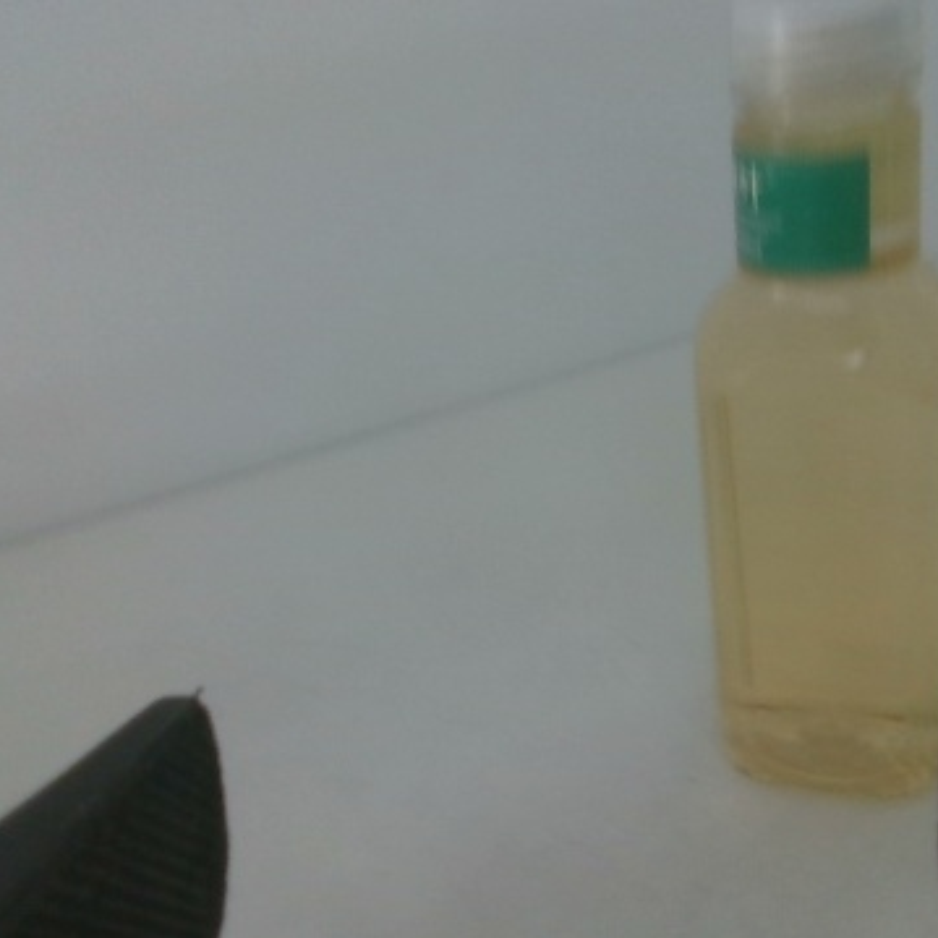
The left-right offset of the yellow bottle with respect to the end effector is 0.061 metres right.
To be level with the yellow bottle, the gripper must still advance 0.156 metres.
